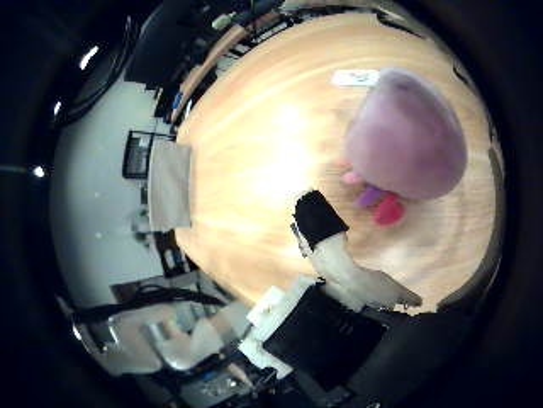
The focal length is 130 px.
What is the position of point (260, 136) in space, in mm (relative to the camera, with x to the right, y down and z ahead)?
(-18, -120, 225)

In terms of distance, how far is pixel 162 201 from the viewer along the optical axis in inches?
14.43

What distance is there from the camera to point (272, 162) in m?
0.210

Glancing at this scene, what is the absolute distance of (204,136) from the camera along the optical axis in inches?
15.06

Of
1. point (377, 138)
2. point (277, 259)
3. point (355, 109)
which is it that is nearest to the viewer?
point (377, 138)

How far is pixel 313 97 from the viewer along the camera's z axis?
158 millimetres

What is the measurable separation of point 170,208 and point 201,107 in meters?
0.437

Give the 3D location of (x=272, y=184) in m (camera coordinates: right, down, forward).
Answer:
(0.004, -0.026, 0.212)

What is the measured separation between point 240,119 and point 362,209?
298 mm

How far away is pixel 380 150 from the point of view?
64 millimetres

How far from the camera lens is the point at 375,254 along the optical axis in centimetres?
11.8

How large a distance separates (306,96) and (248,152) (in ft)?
0.485

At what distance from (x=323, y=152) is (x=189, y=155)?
1.635 ft

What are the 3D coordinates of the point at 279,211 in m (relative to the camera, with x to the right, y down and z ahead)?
(0.015, 0.018, 0.206)

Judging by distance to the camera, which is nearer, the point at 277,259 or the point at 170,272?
the point at 277,259

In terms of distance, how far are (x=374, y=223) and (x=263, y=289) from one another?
23.9 cm

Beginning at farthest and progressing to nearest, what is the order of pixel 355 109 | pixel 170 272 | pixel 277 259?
pixel 170 272
pixel 277 259
pixel 355 109

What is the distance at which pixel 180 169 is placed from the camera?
417 mm

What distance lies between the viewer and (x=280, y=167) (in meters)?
0.201

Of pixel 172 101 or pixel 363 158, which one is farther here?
pixel 172 101

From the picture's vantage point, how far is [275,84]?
197 millimetres

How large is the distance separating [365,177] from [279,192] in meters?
0.134

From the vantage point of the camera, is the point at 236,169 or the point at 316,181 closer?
the point at 316,181
